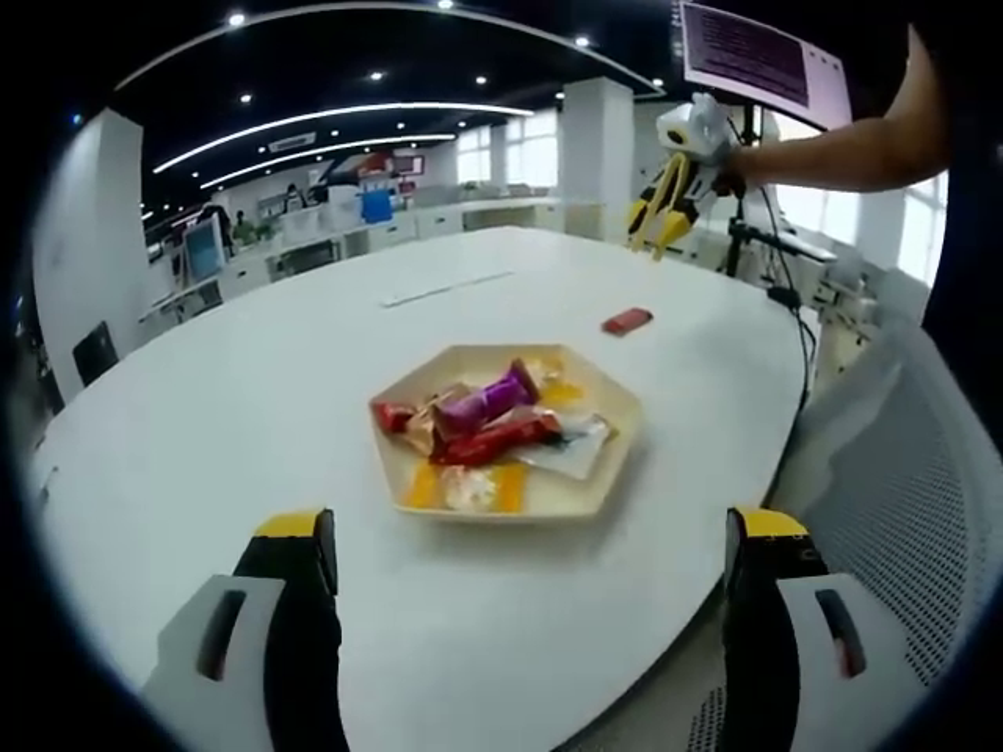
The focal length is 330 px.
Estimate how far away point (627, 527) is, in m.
0.19
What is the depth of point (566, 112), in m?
3.69
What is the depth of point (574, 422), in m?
0.25
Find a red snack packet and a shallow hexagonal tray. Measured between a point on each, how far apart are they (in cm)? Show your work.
Red snack packet: at (475, 450), depth ≈ 22.0 cm
Shallow hexagonal tray: at (555, 497), depth ≈ 20.7 cm
Offset across the image ≈ 6.1 cm
Depth offset = 22.0 - 20.7 = 1.3 cm
Distance = sqrt(offset across the image^2 + depth offset^2) = sqrt(6.1^2 + 1.3^2) = 6.2 cm
